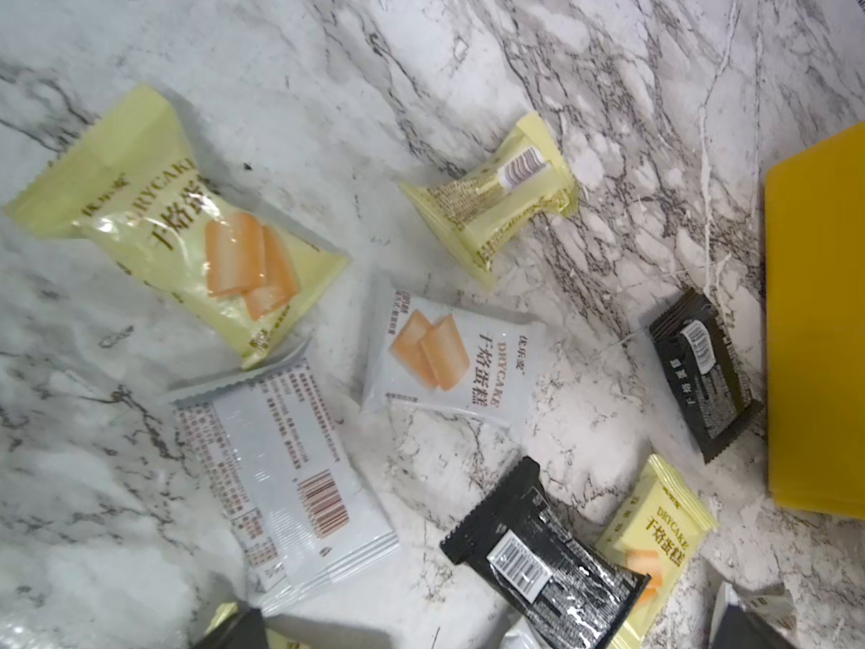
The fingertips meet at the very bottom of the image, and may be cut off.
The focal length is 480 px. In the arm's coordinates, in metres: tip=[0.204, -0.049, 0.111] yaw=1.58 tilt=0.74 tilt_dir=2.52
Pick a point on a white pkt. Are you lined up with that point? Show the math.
White pkt: at (309, 523)
Going straight down, the gripper lands at: (364, 533)
Error right in the image ≈ -0.020 m
Error up in the image ≈ 0.005 m
Image right, in the arm's axes = (cos(yaw), sin(yaw)) = (cos(1.58), sin(1.58)) = (-0.009, 1.000)
Image up, in the arm's axes = (-sin(yaw), cos(yaw)) = (-1.000, -0.009)
Move = error right × image right + error up × image up = -0.020 × (-0.009, 1.000) + 0.005 × (-1.000, -0.009) = (-0.005, -0.020) m
Goal = tip + move = (0.204, -0.049) + (-0.005, -0.020) = (0.199, -0.069) m
Distance to move = √((-0.005)² + (-0.020)²) = 0.021 m
Lined up (within 0.02 m)? 0.021 ≥ 0.02, so no
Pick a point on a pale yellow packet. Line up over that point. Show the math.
Pale yellow packet: at (123, 192)
Going straight down, the gripper lands at: (364, 533)
Error right in the image ≈ -0.077 m
Error up in the image ≈ 0.101 m
Image right, in the arm's axes = (cos(yaw), sin(yaw)) = (cos(1.58), sin(1.58)) = (-0.009, 1.000)
Image up, in the arm's axes = (-sin(yaw), cos(yaw)) = (-1.000, -0.009)
Move = error right × image right + error up × image up = -0.077 × (-0.009, 1.000) + 0.101 × (-1.000, -0.009) = (-0.100, -0.078) m
Goal = tip + move = (0.204, -0.049) + (-0.100, -0.078) = (0.104, -0.127) m
Distance to move = √((-0.100)² + (-0.078)²) = 0.127 m
Lined up already (within 0.02 m)? 0.127 ≥ 0.02, so no
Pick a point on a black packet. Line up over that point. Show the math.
Black packet: at (576, 594)
Going straight down, the gripper lands at: (364, 533)
Error right in the image ≈ 0.089 m
Error up in the image ≈ -0.031 m
Image right, in the arm's axes = (cos(yaw), sin(yaw)) = (cos(1.58), sin(1.58)) = (-0.009, 1.000)
Image up, in the arm's axes = (-sin(yaw), cos(yaw)) = (-1.000, -0.009)
Move = error right × image right + error up × image up = 0.089 × (-0.009, 1.000) + (-0.031) × (-1.000, -0.009) = (0.030, 0.089) m
Goal = tip + move = (0.204, -0.049) + (0.030, 0.089) = (0.234, 0.040) m
Distance to move = √(0.030² + 0.089²) = 0.094 m
Lined up already (within 0.02 m)? 0.094 ≥ 0.02, so no
